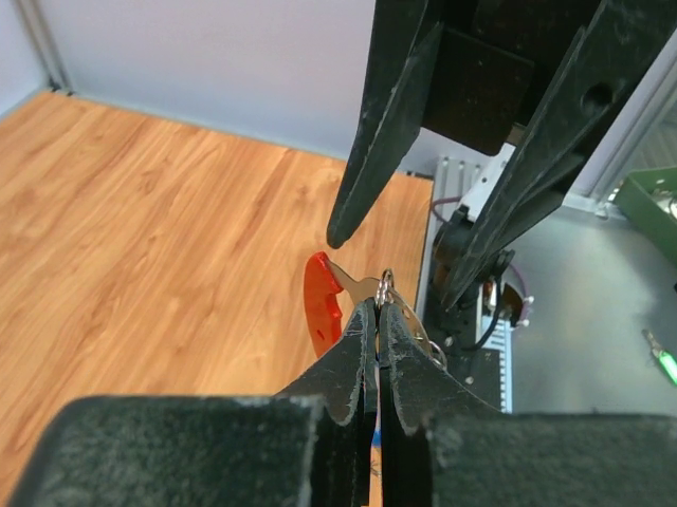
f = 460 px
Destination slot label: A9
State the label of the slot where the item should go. The item should go in slot A9.
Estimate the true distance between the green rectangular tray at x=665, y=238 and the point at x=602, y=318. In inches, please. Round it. 8
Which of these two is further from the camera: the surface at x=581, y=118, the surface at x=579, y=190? surface at x=579, y=190
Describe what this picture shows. Dark gripper jaws are in front of a small object with a red part and a thin shiny loop, with a wood-grain board, a grey surface and some equipment behind.
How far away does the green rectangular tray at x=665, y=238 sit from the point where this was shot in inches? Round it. 27
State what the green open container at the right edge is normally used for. Holding small items
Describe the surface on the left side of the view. It is a flat, light brown surface with a wood-grain pattern.
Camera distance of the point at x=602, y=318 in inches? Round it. 24
